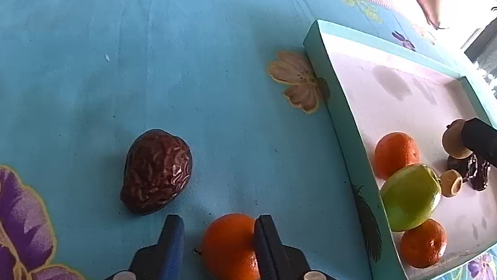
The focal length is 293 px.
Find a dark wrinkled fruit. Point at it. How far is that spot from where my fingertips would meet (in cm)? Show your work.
Where the fingertips would meet: pixel (215, 223), depth ~ 13.1 cm
Dark wrinkled fruit: pixel (156, 179), depth ~ 13.7 cm
Forward = object depth - fingertip depth = 13.7 - 13.1 = 0.6 cm
Right of the fingertips ~ -2.8 cm
Down from the fingertips ~ -1.9 cm
Total distance = sqrt(forward**2 + right**2 + down**2) = sqrt(0.6**2 + (-2.8)**2 + (-1.9)**2) = 3.4 cm
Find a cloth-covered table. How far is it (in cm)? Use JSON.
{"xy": [68, 59], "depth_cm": 19.0}
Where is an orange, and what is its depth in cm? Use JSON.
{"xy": [230, 249], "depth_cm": 12.0}
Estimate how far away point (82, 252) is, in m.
0.129
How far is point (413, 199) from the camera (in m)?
0.151
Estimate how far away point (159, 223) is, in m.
0.147
